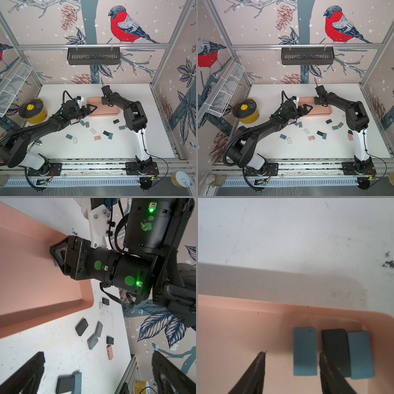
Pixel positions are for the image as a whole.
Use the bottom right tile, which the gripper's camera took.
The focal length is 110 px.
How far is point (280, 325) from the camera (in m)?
0.13
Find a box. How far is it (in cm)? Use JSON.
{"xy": [204, 333], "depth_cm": 12.7}
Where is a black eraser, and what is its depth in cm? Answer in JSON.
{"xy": [334, 345], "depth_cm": 11.7}
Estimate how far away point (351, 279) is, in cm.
13.8
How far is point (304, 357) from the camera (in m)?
0.12
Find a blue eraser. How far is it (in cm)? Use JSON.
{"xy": [304, 351], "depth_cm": 11.6}
